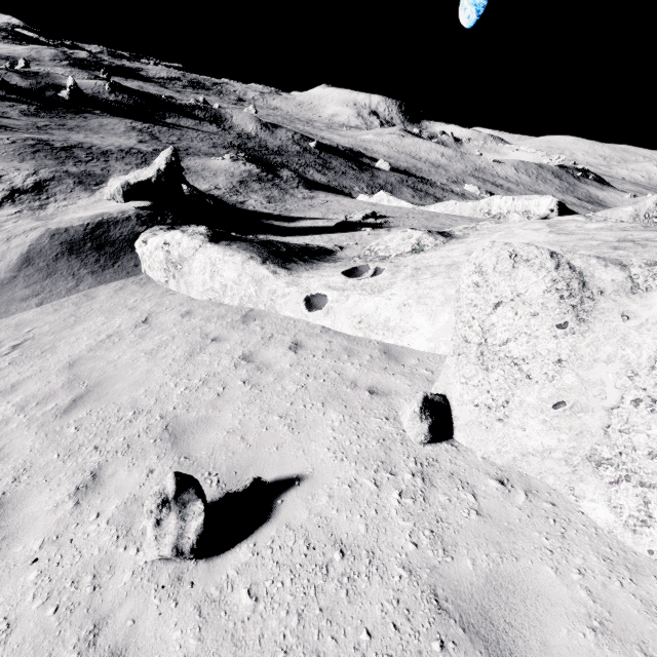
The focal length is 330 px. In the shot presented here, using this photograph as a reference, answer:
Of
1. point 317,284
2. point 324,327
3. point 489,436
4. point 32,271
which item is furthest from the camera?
point 32,271

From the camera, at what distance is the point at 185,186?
72.4 feet

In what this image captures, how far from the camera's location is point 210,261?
34.7 ft

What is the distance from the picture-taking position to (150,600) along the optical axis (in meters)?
3.03

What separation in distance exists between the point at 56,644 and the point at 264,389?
3.67 meters

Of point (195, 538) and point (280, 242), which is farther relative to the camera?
point (280, 242)

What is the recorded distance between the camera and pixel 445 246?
945 cm

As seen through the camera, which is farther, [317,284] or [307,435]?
[317,284]

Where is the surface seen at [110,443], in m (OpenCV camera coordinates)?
(-3.34, 1.77, 5.03)

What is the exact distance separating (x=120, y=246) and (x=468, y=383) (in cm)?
1555

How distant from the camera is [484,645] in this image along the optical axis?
245 cm

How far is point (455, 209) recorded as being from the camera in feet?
102

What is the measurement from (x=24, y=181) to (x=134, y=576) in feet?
98.9

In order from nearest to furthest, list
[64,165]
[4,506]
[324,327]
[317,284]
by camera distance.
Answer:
[4,506] → [324,327] → [317,284] → [64,165]

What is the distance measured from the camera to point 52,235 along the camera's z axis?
44.6 ft

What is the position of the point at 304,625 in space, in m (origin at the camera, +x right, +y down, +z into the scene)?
(-0.20, 2.44, 2.70)

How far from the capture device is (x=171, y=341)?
8055mm

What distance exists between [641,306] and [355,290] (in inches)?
220

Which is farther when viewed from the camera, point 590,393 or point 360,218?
point 360,218

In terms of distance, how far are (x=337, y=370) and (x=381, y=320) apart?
5.67ft

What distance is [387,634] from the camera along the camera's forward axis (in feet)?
8.43

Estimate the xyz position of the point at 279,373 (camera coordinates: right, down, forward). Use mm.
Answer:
(-939, 860, 6324)

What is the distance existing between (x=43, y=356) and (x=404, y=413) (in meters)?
8.84
